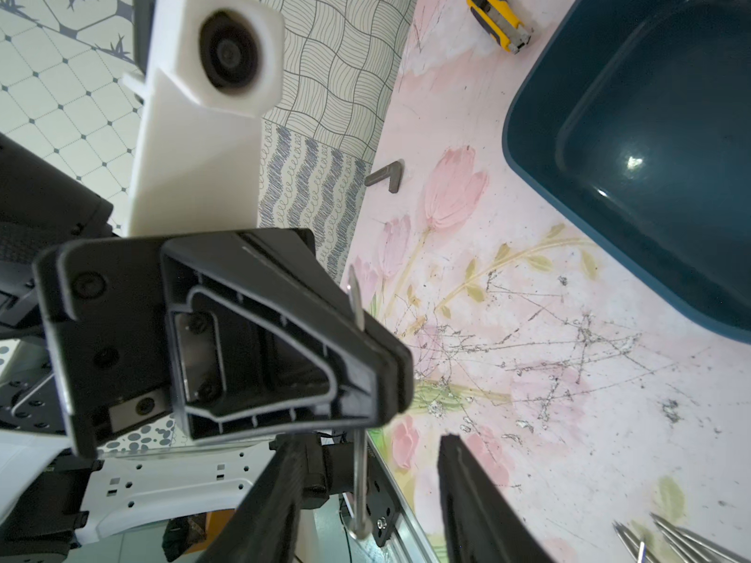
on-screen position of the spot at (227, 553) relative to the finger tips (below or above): below
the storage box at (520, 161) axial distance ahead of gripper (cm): 22.0
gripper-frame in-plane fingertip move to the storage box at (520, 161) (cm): right 12.8 and up 4.9
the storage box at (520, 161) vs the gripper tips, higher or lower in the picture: higher
